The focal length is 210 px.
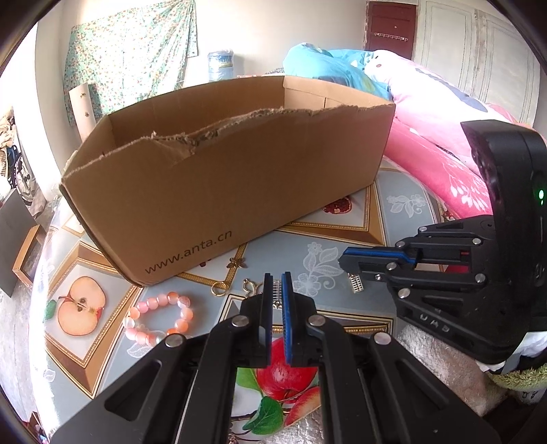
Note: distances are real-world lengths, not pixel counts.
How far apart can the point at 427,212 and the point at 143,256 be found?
298 mm

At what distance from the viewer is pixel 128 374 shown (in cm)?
4.6

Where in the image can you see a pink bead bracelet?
(157, 318)

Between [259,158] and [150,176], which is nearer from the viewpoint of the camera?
[150,176]

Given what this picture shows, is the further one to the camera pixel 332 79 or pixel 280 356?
pixel 332 79

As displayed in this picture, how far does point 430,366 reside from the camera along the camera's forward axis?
10.6 centimetres

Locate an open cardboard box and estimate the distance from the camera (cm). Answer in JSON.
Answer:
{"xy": [239, 178], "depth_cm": 13.5}

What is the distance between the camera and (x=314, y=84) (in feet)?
0.813

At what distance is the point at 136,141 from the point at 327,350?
12.3cm

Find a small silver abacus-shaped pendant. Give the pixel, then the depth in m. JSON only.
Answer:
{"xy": [356, 284], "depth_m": 0.165}

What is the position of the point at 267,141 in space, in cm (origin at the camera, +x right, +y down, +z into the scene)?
(-0.4, -5.7, 12.6)

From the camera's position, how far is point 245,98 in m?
0.263

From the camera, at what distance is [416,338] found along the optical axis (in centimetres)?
12.6

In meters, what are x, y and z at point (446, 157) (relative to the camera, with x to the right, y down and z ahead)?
(0.360, -0.155, 0.311)

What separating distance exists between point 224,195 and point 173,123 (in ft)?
0.595

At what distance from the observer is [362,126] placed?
165 millimetres

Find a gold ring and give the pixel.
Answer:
(219, 289)

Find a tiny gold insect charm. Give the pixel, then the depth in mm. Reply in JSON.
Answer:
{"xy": [238, 262], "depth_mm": 178}

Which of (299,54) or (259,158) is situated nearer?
(259,158)

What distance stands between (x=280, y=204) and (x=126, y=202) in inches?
4.72

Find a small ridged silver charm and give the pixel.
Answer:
(276, 294)

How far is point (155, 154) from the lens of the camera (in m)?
0.092

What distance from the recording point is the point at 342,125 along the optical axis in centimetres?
15.1
